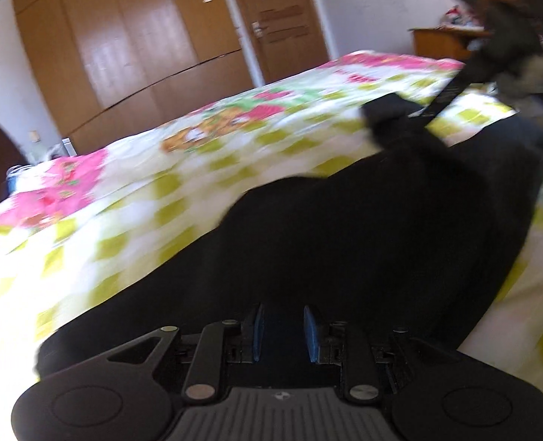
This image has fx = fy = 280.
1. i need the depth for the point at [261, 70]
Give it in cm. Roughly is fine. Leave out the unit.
267
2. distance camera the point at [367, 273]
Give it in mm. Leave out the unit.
204
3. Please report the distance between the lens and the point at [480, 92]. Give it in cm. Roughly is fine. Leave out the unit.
51
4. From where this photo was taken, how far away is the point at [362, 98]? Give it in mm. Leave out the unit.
627
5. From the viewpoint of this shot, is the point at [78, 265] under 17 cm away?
No
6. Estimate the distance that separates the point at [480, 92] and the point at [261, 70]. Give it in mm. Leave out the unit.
2578
